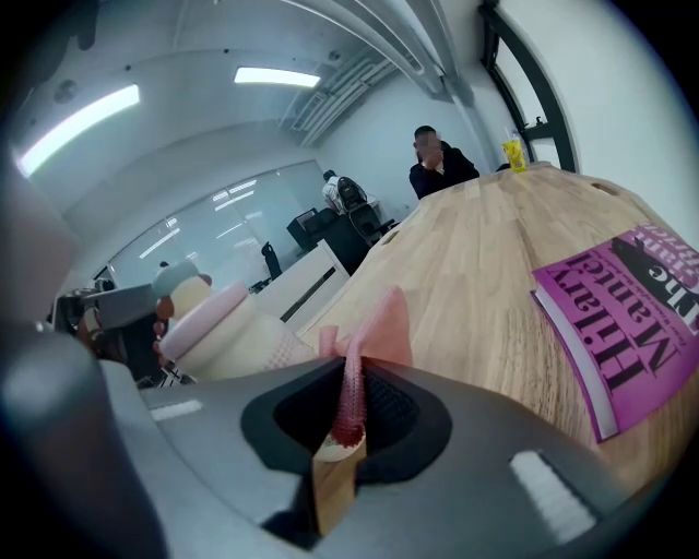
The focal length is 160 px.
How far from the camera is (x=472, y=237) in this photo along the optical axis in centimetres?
29.4

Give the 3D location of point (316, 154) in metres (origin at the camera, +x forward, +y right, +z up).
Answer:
(3.446, -0.878, 2.982)

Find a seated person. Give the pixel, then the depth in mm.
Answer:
(437, 164), 924 mm

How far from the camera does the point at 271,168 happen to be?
2702 millimetres

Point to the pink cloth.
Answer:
(376, 326)

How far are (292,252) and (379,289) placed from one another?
2933 mm

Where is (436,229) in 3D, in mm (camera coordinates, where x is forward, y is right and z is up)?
(428, 240, 131)

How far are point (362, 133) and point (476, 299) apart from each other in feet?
12.527

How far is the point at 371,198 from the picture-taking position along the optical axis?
11.475ft

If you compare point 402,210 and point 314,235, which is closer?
point 314,235

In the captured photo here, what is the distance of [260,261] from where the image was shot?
2.567 metres

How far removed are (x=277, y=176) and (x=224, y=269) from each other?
2.055m

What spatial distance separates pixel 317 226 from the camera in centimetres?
145.1

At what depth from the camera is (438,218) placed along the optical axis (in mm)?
500

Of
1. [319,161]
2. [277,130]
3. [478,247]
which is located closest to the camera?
[478,247]

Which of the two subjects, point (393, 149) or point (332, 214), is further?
point (393, 149)

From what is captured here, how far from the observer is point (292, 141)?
2.991 m

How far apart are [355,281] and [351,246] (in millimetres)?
1067

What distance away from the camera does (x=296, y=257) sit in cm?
302.4
